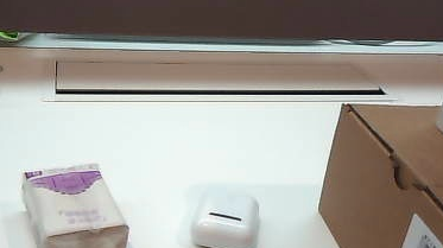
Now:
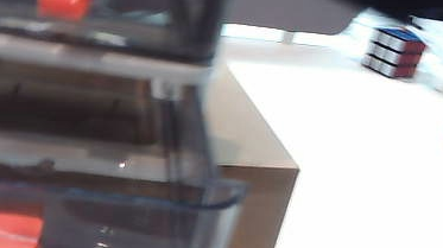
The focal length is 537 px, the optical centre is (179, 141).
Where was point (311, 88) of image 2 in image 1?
out of view
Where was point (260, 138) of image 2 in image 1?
out of view
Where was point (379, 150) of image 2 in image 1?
out of view
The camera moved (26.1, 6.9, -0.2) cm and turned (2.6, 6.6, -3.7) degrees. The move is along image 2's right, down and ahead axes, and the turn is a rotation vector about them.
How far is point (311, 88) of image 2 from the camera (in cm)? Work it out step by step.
In image 1: out of view, so can't triangulate
Depth by eye: about 75.4 cm
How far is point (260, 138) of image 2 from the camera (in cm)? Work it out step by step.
In image 1: out of view, so can't triangulate
Depth by eye: about 31.5 cm
